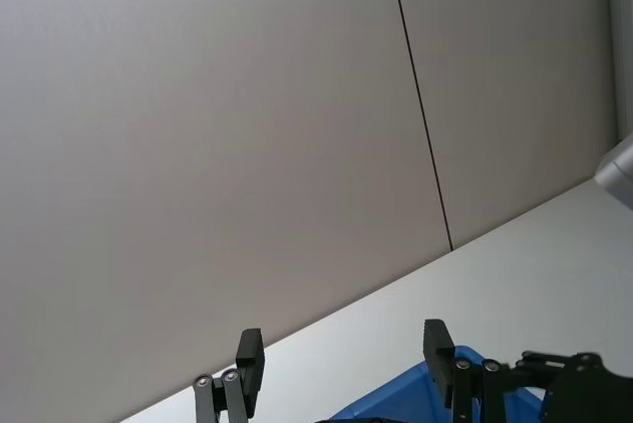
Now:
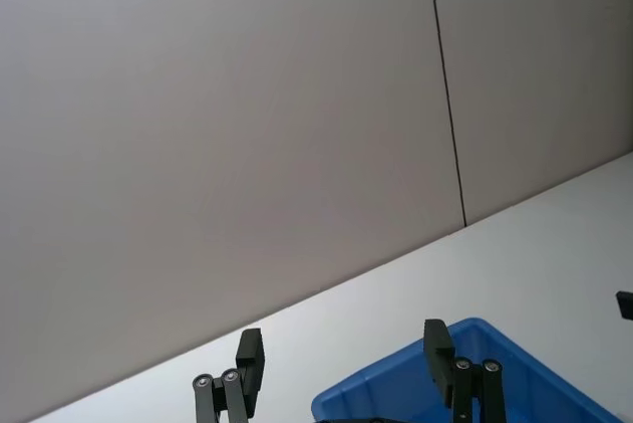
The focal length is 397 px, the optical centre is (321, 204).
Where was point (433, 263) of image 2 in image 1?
[424, 288]
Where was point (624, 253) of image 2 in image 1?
[602, 269]
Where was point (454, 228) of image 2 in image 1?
[442, 252]
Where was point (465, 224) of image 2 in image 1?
[452, 248]
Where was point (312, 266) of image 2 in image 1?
[307, 297]
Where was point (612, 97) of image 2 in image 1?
[581, 121]
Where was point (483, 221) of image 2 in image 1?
[468, 245]
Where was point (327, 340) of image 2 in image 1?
[325, 369]
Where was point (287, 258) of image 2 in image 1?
[282, 290]
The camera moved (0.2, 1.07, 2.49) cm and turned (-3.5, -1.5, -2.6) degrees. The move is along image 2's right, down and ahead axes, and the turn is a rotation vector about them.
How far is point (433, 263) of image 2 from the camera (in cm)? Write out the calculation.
In image 1: (424, 288)
Lens distortion: small
With the camera's turn undone = (424, 288) rotated by (3.5, 1.5, 2.6) degrees = (431, 268)
Shift in y = 268 - 263 = 5 px, too small to triangulate
Depth ~ 58.8 cm
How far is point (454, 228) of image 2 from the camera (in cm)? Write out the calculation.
In image 1: (442, 252)
Lens distortion: small
With the camera's turn undone = (442, 252) rotated by (3.5, 1.5, 2.6) degrees = (451, 234)
Shift in y = 234 - 228 = 6 px, too small to triangulate
Depth ~ 66.5 cm
